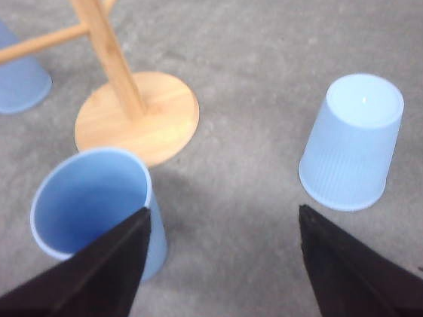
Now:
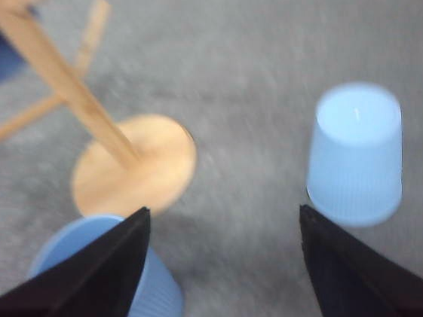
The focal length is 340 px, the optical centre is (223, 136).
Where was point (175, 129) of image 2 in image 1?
[182, 91]
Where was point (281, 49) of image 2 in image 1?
[296, 34]
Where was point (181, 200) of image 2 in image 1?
[178, 159]
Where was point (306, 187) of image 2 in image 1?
[298, 169]
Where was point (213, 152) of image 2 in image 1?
[215, 120]
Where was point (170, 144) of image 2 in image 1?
[175, 105]
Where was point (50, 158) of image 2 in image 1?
[52, 96]
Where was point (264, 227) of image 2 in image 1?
[253, 196]
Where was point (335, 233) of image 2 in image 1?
on the gripper
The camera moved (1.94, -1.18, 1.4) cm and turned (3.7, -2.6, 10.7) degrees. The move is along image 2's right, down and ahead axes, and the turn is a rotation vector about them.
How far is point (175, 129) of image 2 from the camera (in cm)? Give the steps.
Match in image 1: (182, 91)
Lens distortion: small
With the camera's turn undone = (182, 91) rotated by (-3.7, 2.6, -10.7) degrees = (192, 120)
Parallax in x = 192 − 175 = 17 px
Pixels from centre = 192 − 223 = -31 px
Depth = (focal length × move right − pixels from centre × move ahead) ÷ parallax = (340 × 1.94 − (-31) × 1.4) ÷ 17 = (659.6 − (-43.4)) ÷ 17 = 703 ÷ 17 = 41.4 cm
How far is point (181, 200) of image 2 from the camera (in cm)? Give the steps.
Match in image 1: (178, 159)
Lens distortion: small
With the camera's turn undone = (178, 159) rotated by (-3.7, 2.6, -10.7) degrees = (200, 187)
Parallax in x = 200 − 181 = 19 px
Pixels from centre = 200 − 223 = -23 px
Depth = (focal length × move right − pixels from centre × move ahead) ÷ parallax = (340 × 1.94 − (-23) × 1.4) ÷ 19 = (659.6 − (-32.2)) ÷ 19 = 691.8 ÷ 19 = 36.4 cm
